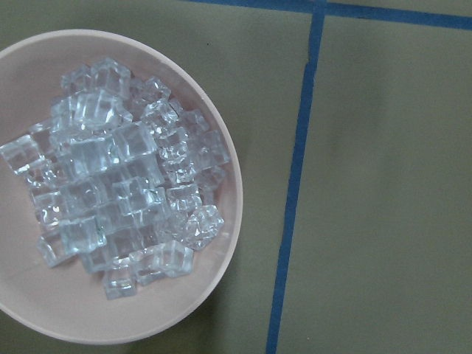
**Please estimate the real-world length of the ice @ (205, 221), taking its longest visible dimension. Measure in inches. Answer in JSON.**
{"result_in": 1.5}

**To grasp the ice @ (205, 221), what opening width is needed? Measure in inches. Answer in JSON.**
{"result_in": 0.9}

